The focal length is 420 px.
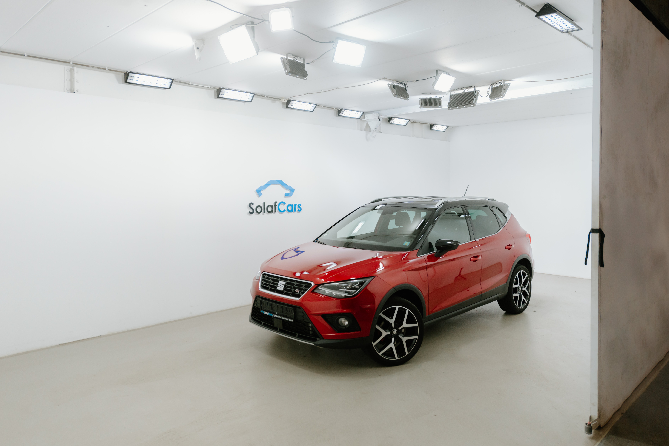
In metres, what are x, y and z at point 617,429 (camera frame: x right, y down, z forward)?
(1.77, 1.30, 2.60)

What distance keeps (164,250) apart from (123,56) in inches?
85.9

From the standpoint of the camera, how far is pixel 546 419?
9.08 ft

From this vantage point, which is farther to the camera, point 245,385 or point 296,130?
point 296,130

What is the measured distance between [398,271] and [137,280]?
311 cm

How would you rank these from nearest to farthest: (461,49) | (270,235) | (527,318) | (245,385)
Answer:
(245,385)
(461,49)
(527,318)
(270,235)

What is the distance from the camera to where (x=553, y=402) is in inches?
117

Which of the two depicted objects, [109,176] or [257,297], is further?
[109,176]

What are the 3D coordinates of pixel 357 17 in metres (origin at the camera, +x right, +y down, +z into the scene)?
(0.18, -1.60, 3.23)

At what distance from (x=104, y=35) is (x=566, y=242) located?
24.9 feet

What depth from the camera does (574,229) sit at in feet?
24.4

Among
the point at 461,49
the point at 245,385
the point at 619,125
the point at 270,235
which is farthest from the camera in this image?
the point at 270,235

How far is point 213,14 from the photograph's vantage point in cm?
311

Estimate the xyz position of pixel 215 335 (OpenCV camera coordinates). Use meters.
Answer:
(-1.29, 1.22, 4.51)

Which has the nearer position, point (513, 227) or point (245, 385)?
point (245, 385)

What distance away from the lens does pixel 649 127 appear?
3125 millimetres

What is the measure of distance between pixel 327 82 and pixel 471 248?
265 centimetres

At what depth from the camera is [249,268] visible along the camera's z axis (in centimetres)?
583

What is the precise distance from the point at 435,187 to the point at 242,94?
483 cm

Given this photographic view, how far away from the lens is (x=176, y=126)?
5.09 metres

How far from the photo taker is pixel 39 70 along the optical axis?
4.11m

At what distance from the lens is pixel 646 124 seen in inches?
121

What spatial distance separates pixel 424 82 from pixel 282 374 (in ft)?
12.6
